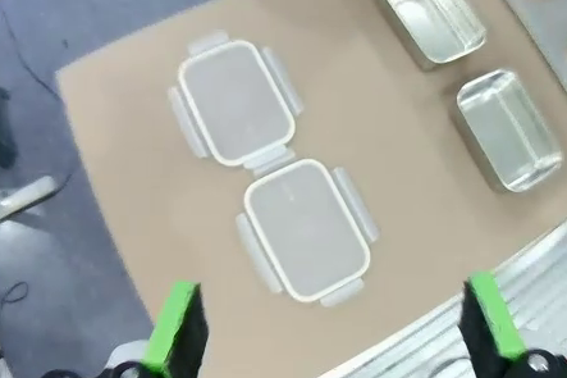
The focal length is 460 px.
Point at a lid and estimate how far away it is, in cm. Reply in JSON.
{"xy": [306, 230], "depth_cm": 65.6}
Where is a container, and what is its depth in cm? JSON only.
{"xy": [431, 18], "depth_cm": 78.6}
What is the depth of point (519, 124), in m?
0.747
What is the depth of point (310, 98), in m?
0.710
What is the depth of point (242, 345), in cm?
60.0
